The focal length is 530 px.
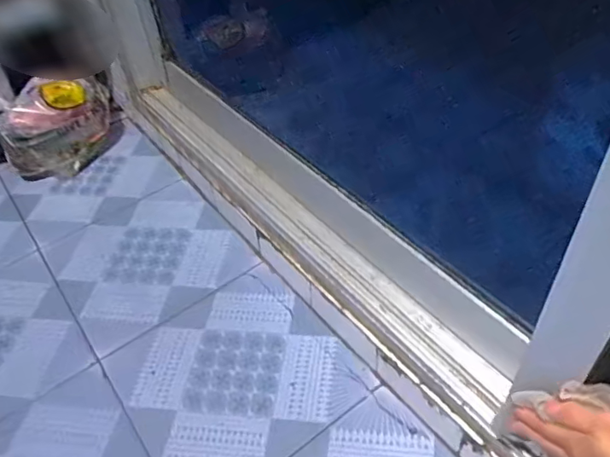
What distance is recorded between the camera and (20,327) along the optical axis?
0.86m

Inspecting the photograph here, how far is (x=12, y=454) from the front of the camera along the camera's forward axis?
712 millimetres

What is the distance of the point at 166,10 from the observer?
1195 millimetres

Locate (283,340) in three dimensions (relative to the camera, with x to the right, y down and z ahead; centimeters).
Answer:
(-3.2, 16.9, 79.6)

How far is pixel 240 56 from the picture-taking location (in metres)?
1.28

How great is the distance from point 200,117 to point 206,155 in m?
0.09

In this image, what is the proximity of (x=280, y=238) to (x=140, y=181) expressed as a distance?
0.45 metres

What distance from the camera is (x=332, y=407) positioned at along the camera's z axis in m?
0.71

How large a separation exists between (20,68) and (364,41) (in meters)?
0.78

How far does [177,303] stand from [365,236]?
1.110 ft

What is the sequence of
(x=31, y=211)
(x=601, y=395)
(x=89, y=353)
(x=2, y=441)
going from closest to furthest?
(x=601, y=395) → (x=2, y=441) → (x=89, y=353) → (x=31, y=211)

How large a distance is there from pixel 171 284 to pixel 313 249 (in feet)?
0.88

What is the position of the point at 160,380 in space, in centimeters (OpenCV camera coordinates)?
(-20.6, 21.8, 76.3)

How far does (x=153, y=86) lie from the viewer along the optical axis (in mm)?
1108

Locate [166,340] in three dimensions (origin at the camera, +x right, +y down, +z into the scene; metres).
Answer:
(-0.210, 0.171, 0.813)

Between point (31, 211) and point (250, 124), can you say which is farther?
point (31, 211)

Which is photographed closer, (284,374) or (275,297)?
(284,374)

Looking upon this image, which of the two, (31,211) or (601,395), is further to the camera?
(31,211)

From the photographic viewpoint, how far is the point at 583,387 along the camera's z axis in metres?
0.42

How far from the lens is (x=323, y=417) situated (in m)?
0.70

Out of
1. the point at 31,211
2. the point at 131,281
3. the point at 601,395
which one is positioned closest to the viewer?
the point at 601,395

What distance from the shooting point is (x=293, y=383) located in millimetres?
742

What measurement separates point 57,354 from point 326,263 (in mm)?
439
